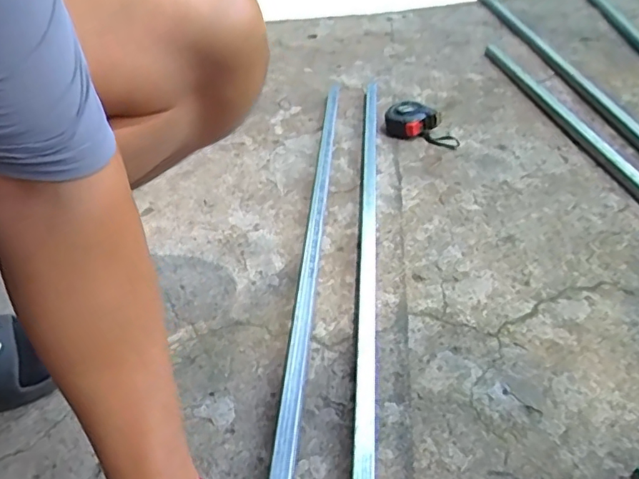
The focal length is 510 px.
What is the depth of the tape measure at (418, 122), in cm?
92.9
